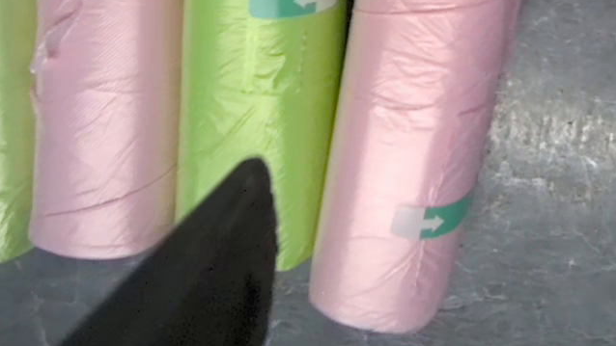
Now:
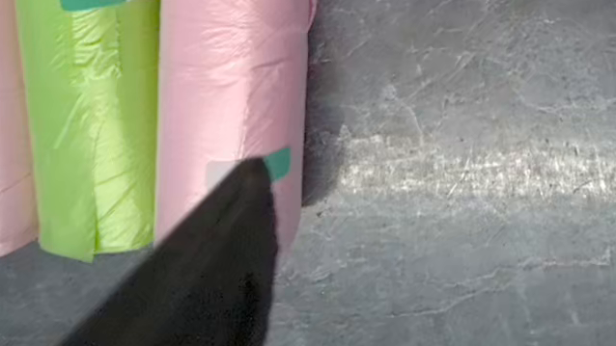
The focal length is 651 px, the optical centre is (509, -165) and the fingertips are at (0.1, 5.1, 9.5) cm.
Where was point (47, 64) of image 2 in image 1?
[217, 67]
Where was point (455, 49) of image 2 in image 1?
out of view
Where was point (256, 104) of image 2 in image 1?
[455, 151]
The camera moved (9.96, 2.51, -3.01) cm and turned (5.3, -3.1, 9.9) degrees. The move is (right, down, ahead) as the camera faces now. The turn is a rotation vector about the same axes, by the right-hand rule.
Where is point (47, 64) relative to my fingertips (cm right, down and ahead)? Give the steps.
In image 1: (217, 67)
Lens distortion: small
Corrected for the turn = (217, 67) rotated by (-5.3, 3.1, -9.9) degrees = (297, 177)
Disparity in x = 297 − 47 = 250 px
Pixels from centre = 297 − 509 = -212 px
Depth = (focal length × move right − pixels from centre × move ahead) / disparity = (651 × 9.96 − (-212) × (-3.01)) / 250 = (6483.96 − 638.12) / 250 = 5845.84 / 250 = 23.4 cm
Right of the camera ≈ -16.7 cm
Down from the camera ≈ 7.7 cm
From the fingertips = (right, down, depth) − fingertips = (-16.7, 7.7, 23.4) − (0.1, 5.1, 9.5) = (-16.8, 2.6, 13.9) cm
Between the fingers? no
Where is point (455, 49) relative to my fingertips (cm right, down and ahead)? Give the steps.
In image 1: out of view, so can't triangulate
Depth by eye ≈ 25.5 cm
Right of the camera ≈ -2.1 cm
Down from the camera ≈ 7.8 cm
From the fingertips = (right, down, depth) − fingertips = (-2.1, 7.8, 25.5) − (0.1, 5.1, 9.5) = (-2.2, 2.7, 16.0) cm
Between the fingers? no
